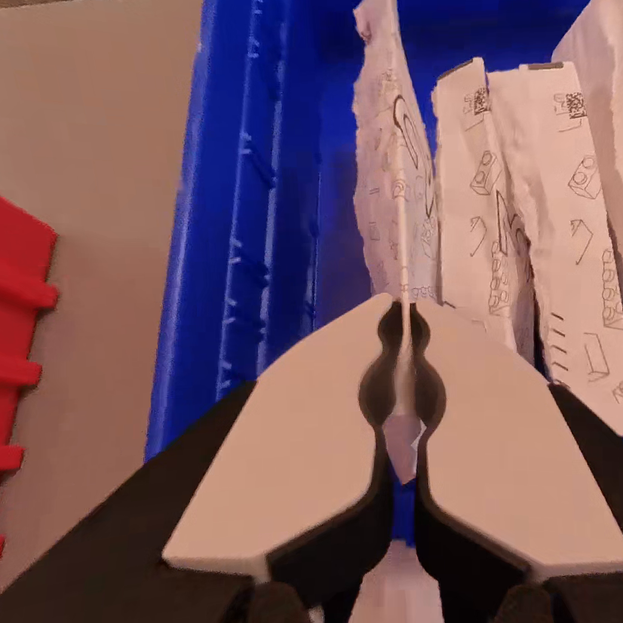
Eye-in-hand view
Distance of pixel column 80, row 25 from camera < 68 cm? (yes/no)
Yes
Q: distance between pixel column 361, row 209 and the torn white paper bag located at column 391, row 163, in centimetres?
2.4
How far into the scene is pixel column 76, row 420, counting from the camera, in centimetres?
20.7
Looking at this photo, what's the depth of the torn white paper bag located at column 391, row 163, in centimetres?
14.0
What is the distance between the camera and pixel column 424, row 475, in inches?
2.8
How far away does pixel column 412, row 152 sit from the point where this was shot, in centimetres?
14.6
